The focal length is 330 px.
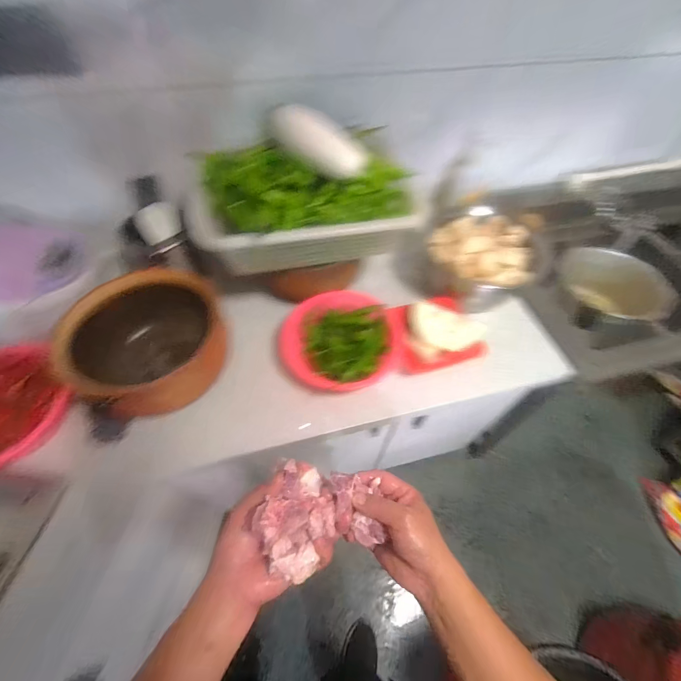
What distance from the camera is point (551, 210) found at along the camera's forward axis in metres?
1.14

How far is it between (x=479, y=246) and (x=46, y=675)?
1.15 meters

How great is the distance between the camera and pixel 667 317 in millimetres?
1081

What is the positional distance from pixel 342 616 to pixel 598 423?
1.59 meters

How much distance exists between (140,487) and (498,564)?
52.99 inches

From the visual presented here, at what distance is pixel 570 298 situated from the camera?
0.97 metres

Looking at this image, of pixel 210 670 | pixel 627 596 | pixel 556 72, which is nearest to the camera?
pixel 210 670

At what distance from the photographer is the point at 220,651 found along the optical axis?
308 mm

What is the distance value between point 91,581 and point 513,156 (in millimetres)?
1519

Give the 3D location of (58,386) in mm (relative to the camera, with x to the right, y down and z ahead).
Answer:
(-511, 82, 592)

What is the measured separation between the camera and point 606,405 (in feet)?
5.72

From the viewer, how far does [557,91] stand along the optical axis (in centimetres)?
94.0

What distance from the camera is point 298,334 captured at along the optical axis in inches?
28.74

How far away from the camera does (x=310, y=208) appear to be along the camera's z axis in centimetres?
59.5

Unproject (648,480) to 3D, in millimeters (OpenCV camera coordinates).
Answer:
(1335, 607, 1419)

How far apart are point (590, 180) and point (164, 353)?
1.35 meters

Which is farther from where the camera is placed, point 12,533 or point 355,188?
point 12,533

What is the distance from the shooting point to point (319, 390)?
2.411ft

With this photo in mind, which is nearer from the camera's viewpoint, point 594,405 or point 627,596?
point 627,596

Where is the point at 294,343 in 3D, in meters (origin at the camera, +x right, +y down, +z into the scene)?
(-0.102, 0.006, 0.726)

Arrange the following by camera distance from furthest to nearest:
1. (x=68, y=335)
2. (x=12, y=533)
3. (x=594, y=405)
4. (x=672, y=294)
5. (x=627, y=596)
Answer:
(x=594, y=405), (x=627, y=596), (x=672, y=294), (x=12, y=533), (x=68, y=335)

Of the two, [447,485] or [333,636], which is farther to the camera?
[447,485]

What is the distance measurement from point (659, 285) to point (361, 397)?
43.18 inches
